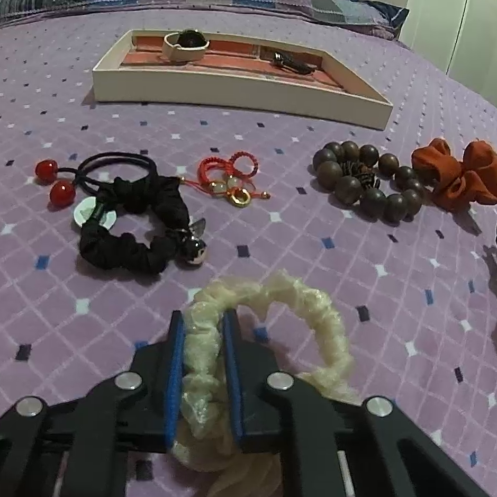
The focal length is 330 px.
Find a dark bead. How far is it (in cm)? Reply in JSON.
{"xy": [349, 190], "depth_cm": 20.2}
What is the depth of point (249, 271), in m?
0.163
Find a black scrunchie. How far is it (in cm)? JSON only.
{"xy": [155, 193], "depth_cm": 17.9}
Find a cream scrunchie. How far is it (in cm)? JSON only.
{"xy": [205, 446], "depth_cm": 8.4}
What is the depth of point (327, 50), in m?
0.613
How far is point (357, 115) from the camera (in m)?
0.316
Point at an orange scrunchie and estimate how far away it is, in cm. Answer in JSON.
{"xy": [479, 178], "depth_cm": 19.1}
